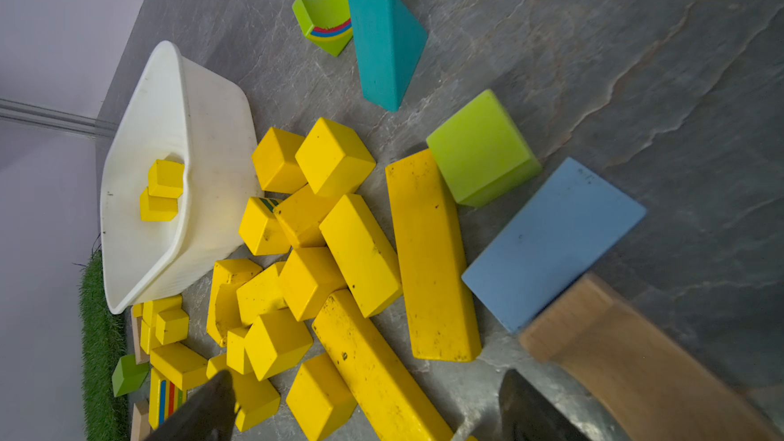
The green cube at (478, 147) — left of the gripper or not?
No
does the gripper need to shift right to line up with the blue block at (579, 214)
Yes
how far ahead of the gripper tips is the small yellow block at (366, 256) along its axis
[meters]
0.08
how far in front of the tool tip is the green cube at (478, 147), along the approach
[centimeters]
5
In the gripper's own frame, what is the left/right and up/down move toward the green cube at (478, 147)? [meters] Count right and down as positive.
(0.04, -0.06)
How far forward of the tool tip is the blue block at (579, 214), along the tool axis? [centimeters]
3
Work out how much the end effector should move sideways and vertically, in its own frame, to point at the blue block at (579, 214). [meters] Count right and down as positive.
(0.07, -0.04)
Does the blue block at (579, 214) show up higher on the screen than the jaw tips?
Yes
